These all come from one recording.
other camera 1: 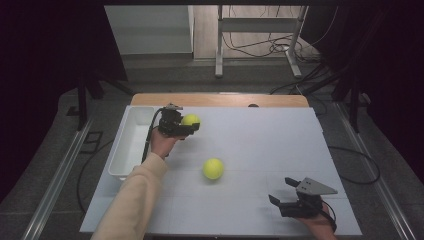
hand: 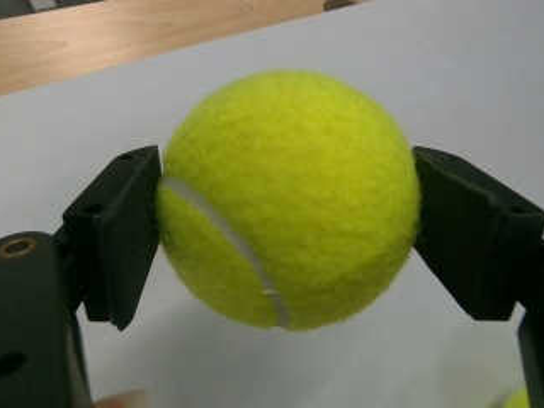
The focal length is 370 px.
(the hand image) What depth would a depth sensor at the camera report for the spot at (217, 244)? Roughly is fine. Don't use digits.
seven centimetres
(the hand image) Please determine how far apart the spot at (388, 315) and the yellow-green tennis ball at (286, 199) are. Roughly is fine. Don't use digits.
sixteen centimetres
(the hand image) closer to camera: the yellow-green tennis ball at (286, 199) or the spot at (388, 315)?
the yellow-green tennis ball at (286, 199)
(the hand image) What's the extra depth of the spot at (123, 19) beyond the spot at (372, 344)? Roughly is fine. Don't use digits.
twelve centimetres
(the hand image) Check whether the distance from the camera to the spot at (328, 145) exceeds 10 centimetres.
no
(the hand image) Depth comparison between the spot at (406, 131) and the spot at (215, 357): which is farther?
the spot at (406, 131)
